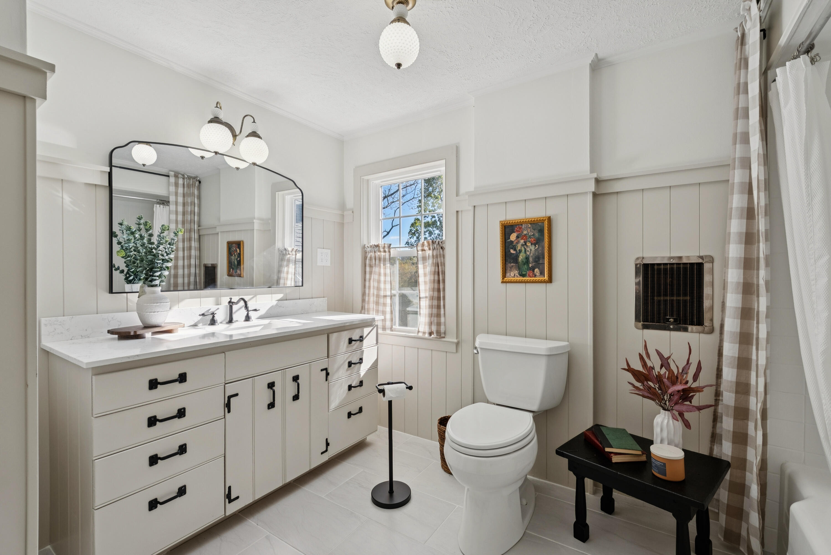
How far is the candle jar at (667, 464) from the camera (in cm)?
139.1
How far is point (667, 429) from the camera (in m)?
1.480
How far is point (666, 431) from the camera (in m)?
1.480
